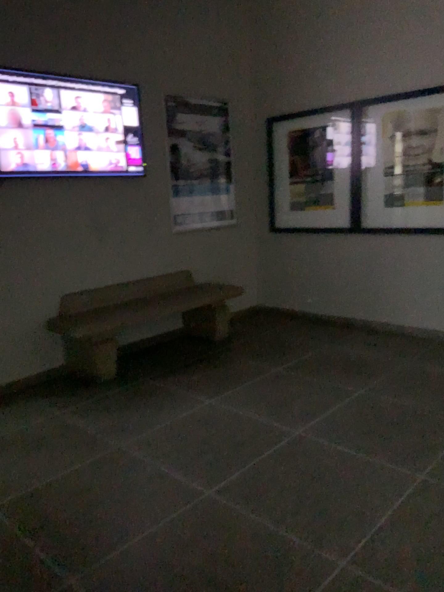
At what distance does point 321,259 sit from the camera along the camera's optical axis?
481cm

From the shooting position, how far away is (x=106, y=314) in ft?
12.3

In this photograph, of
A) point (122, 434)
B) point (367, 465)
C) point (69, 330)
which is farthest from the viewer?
point (69, 330)

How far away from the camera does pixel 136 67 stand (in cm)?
410

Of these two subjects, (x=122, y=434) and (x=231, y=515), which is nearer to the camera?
(x=231, y=515)

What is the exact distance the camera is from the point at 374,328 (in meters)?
4.50

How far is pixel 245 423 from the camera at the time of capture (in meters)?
2.85

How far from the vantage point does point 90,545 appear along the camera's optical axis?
1917mm

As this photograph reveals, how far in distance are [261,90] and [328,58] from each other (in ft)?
2.36

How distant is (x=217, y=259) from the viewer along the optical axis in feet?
16.3

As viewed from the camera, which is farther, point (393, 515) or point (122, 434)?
point (122, 434)

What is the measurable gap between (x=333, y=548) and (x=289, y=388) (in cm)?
150

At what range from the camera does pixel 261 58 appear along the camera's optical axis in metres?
4.76

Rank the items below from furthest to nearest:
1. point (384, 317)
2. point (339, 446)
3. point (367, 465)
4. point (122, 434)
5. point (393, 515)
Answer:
point (384, 317)
point (122, 434)
point (339, 446)
point (367, 465)
point (393, 515)

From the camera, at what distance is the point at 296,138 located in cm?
475

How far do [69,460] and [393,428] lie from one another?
172 cm

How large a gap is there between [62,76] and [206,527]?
3.16 meters

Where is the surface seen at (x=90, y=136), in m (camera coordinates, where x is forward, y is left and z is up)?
(3.80, 1.00, 1.17)

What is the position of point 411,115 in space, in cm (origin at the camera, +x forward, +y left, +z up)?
(397, -152, 139)

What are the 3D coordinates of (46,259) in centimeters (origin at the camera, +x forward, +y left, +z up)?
(369, 130, 23)

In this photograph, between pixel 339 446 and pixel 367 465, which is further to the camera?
pixel 339 446

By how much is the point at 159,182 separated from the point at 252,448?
265cm

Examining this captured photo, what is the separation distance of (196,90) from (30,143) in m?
1.78
